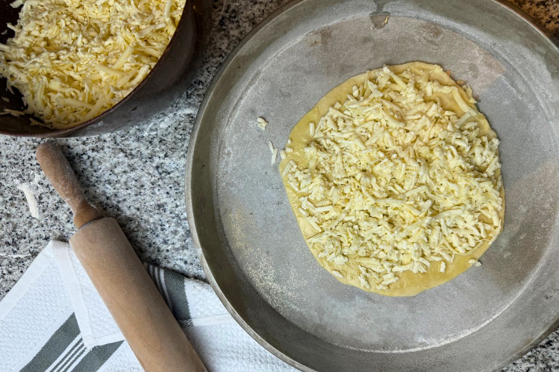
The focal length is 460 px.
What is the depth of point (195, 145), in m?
0.447
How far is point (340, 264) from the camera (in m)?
0.451
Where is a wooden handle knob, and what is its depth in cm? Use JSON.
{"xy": [65, 183], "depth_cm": 47.2}
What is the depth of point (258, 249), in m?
0.474
